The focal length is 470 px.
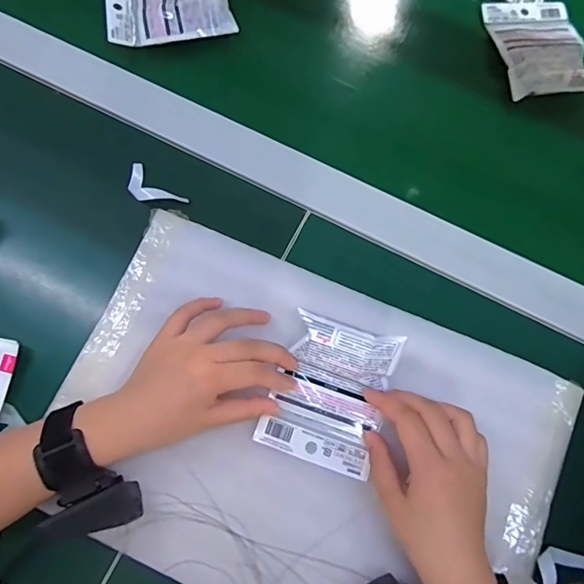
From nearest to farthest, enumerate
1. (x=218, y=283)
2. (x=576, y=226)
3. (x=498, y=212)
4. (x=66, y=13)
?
(x=218, y=283) < (x=576, y=226) < (x=498, y=212) < (x=66, y=13)

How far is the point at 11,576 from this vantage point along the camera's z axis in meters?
0.371

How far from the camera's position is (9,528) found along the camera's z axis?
35.9cm

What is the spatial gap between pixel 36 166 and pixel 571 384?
2.069 ft

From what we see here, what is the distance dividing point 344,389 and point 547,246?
325 mm

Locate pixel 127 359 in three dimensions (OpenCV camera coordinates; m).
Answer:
(-0.144, 0.059, 0.410)

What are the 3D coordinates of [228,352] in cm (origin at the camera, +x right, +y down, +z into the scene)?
(-5.0, 4.8, 37.0)

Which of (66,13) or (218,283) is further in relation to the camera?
(66,13)

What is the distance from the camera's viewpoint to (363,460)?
0.385 metres

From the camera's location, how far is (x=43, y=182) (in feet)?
1.934

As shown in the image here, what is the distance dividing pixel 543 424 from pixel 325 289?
21.7cm

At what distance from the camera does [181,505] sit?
386mm

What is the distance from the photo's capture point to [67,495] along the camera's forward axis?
34.9 cm

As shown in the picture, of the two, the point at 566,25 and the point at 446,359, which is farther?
the point at 566,25

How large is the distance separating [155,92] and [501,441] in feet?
1.528

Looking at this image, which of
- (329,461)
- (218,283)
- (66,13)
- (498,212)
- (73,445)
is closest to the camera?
(73,445)

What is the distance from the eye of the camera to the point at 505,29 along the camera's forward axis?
53.0 centimetres

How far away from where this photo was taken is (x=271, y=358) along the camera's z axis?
0.386 meters

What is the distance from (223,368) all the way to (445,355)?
0.656 feet

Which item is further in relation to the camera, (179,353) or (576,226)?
(576,226)

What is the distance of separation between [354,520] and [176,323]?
219mm

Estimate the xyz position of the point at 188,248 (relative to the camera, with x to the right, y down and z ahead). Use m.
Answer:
(-0.096, -0.040, 0.436)

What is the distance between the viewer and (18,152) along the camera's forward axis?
1.852 feet
